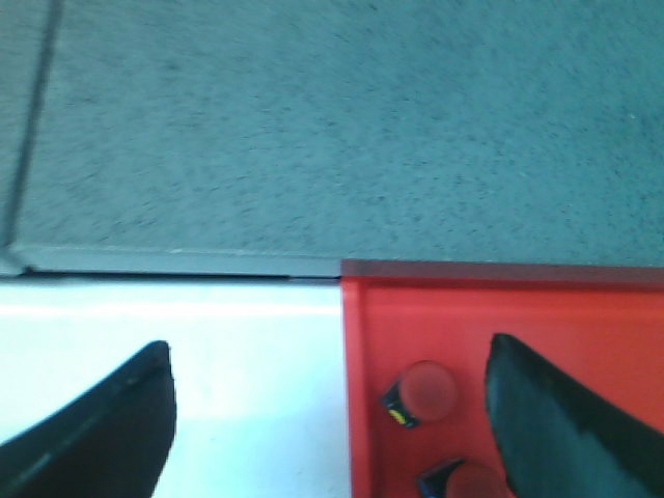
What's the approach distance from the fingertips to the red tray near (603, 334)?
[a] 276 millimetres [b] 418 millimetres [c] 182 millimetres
a
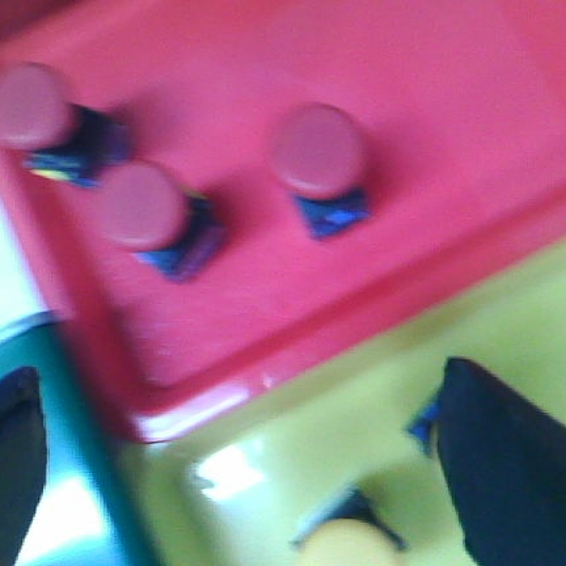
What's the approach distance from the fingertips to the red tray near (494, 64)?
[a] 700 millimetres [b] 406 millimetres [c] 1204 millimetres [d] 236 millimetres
d
